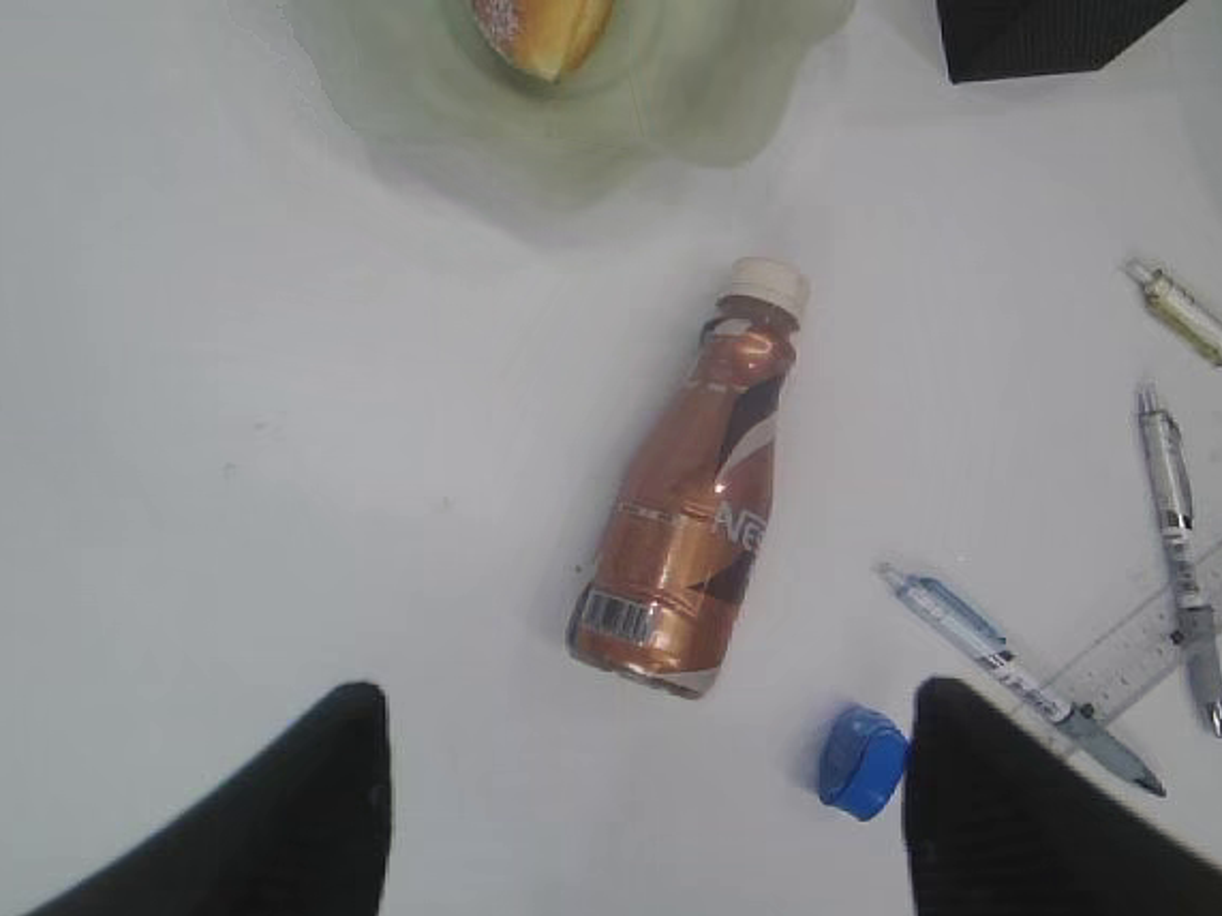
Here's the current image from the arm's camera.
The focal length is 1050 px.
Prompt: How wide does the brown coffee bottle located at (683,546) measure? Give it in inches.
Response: 2in.

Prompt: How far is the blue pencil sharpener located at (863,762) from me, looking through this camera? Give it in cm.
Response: 39cm.

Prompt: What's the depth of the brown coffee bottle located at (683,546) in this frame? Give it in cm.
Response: 36cm.

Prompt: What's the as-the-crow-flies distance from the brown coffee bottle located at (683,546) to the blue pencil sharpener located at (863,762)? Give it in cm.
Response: 11cm.

